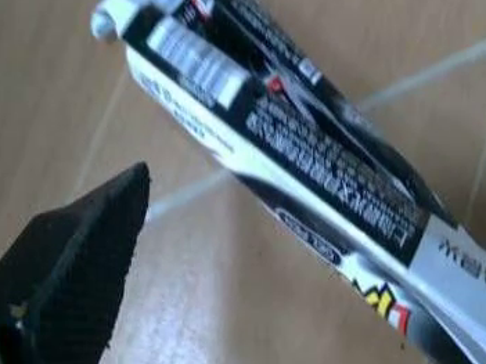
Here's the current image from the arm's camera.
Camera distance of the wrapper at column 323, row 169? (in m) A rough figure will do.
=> Somewhere near 0.15 meters.
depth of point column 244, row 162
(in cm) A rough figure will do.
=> Point column 244, row 162 sits about 16 centimeters away.
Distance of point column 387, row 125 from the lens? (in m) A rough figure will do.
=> Close to 0.19 meters.
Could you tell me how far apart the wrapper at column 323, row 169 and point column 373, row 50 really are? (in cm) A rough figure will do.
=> Estimated: 7 centimeters.
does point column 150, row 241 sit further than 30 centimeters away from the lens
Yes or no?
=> no
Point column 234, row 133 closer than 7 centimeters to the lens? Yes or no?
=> no
